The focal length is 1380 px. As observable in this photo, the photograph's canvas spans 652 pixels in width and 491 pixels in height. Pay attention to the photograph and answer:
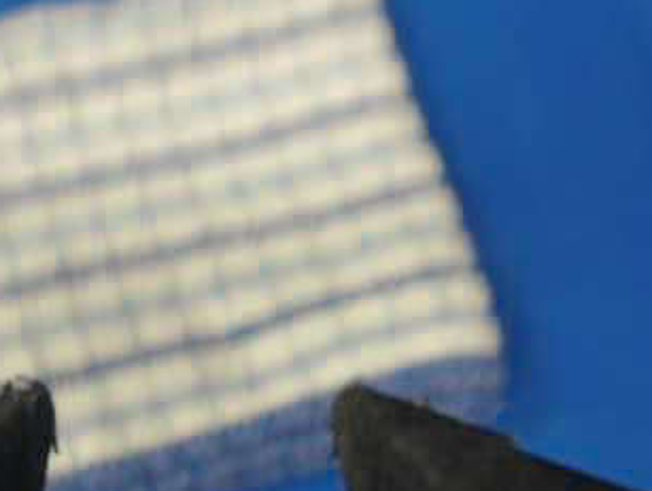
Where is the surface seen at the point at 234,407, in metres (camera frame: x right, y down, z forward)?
(-0.023, 0.041, 0.348)

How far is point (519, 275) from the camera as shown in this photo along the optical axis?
1.251 feet

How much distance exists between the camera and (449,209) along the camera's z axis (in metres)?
0.378

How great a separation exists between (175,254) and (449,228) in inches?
2.88

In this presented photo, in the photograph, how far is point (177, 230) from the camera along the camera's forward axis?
371 millimetres

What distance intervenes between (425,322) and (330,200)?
1.72 inches

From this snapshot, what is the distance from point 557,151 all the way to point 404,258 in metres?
0.060

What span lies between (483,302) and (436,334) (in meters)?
0.016

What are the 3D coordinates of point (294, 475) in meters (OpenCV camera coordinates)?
(-0.008, 0.059, 0.356)

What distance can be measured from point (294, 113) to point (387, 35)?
39 mm

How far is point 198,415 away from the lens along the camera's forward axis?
346 millimetres

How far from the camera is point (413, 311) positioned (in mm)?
361

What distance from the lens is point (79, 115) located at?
384 mm

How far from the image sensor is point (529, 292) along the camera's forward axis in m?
0.380

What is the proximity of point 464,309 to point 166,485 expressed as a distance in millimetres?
89

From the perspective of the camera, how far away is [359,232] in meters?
0.372

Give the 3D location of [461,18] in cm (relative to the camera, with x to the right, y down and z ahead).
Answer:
(3.9, -6.6, 41.4)

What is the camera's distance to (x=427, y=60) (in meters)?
0.408
